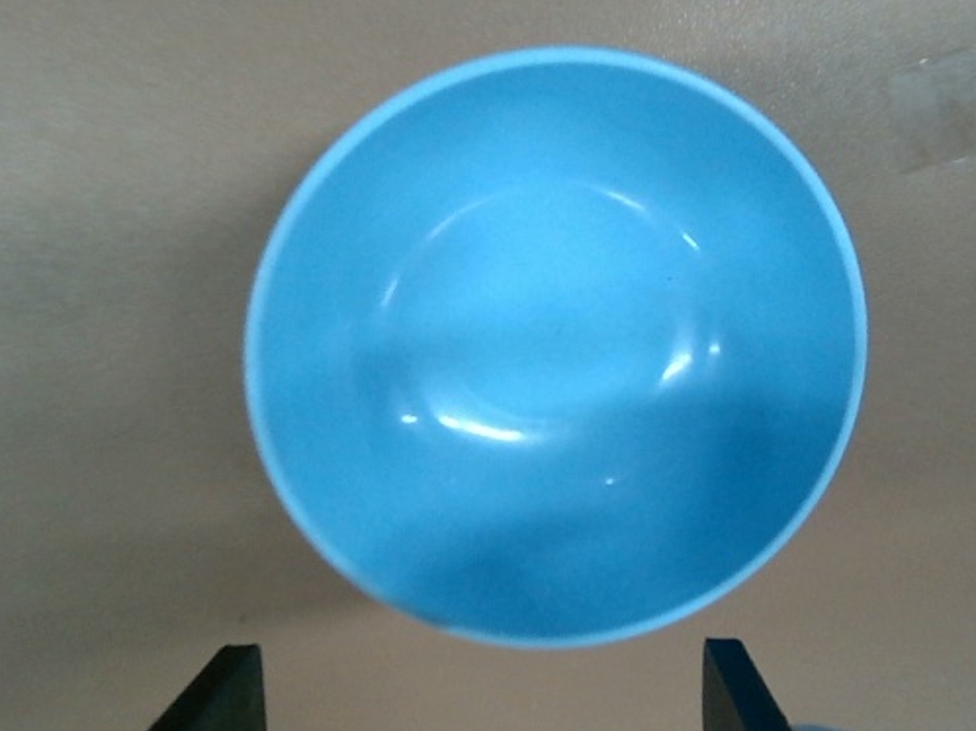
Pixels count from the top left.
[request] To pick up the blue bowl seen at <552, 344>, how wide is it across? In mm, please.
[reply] Best guess: 132 mm.
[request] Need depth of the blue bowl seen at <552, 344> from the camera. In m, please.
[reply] Close to 0.203 m.
